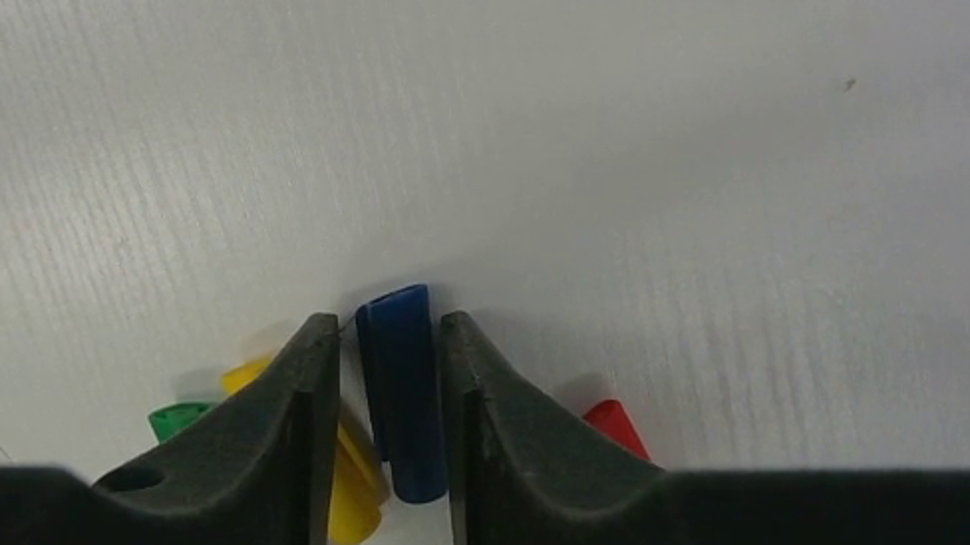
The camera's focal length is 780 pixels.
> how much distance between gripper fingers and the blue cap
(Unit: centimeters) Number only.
0.3
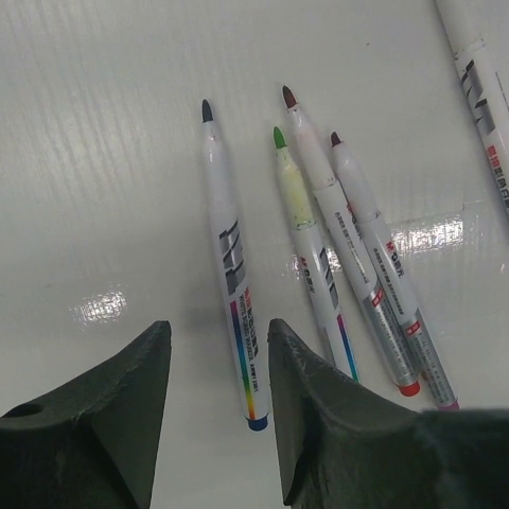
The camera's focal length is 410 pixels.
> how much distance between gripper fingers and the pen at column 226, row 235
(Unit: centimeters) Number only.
3.3
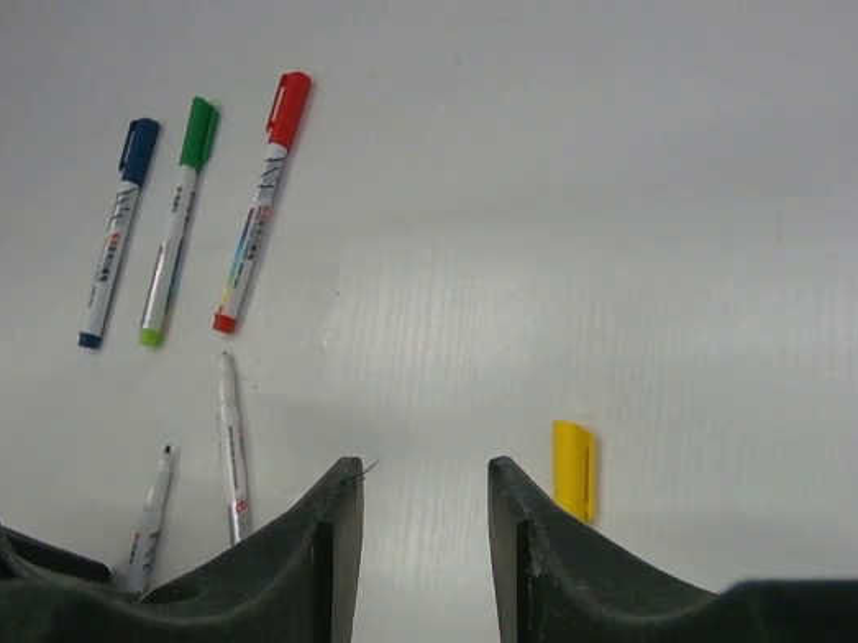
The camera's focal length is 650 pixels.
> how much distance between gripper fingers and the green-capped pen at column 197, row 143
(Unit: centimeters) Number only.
28.8
